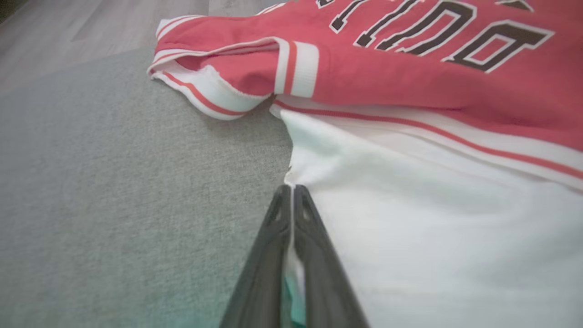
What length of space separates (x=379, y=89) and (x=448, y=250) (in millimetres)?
74

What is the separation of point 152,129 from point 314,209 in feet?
0.369

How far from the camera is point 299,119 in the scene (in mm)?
112

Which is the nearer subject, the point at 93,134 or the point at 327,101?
the point at 327,101

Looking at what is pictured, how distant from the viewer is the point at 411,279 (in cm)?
7.8

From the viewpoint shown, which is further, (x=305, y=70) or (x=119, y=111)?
(x=119, y=111)

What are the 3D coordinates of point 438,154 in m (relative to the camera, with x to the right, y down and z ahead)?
(0.068, -0.009, 0.101)

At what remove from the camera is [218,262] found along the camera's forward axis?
3.45 inches

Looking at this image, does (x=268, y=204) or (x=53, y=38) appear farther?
(x=53, y=38)

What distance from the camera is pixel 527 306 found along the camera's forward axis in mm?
70

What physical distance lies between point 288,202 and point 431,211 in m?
0.058

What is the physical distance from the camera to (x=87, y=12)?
1.260 m

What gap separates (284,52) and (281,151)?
1.84 inches

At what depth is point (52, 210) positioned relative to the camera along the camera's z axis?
0.110 m

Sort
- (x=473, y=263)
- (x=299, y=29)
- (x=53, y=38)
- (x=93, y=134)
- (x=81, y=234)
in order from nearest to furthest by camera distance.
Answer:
(x=473, y=263), (x=81, y=234), (x=93, y=134), (x=299, y=29), (x=53, y=38)

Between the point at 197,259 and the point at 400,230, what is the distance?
8.2 centimetres

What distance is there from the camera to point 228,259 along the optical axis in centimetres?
8.8

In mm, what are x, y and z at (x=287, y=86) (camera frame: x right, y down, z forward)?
(-2, -42, 107)

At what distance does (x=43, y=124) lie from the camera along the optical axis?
0.157 metres

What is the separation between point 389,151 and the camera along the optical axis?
99 millimetres

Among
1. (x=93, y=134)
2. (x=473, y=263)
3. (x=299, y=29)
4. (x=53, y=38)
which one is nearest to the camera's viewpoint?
(x=473, y=263)

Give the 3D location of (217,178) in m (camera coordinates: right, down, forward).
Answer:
(-0.036, 0.003, 0.108)

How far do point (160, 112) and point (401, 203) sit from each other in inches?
5.86
